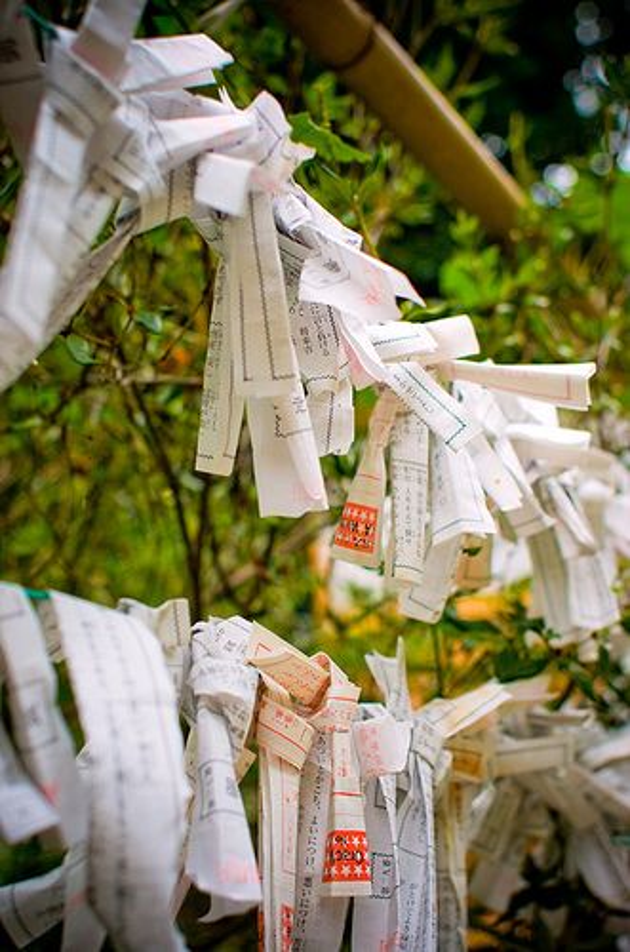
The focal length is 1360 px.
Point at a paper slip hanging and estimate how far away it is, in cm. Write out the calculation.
Location: (217, 779)
Opposite edges: (210, 627), (225, 912)
Size in the image = sqrt((225 - 210)^2 + (912 - 627)^2) = 285 px
Physical size ≈ 9.5 cm
Depth = focal length * physical size / size in the image = 1360 * 9.5 / 285 = 45.3 cm
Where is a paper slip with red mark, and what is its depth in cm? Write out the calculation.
Location: (368, 494)
Opposite edges: (354, 562), (387, 391)
Size in the image = sqrt((387 - 354)^2 + (562 - 391)^2) = 174 px
Physical size ≈ 6.8 cm
Depth = focal length * physical size / size in the image = 1360 * 6.8 / 174 = 53.1 cm
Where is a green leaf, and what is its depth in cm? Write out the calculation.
Location: (324, 141)
Opposite edges: (290, 120), (362, 162)
Size in the image = sqrt((362 - 290)^2 + (162 - 120)^2) = 83 px
Physical size ≈ 3.4 cm
Depth = focal length * physical size / size in the image = 1360 * 3.4 / 83 = 55.7 cm
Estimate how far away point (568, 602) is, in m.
0.62
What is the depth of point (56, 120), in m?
0.42
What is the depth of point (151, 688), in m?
0.43
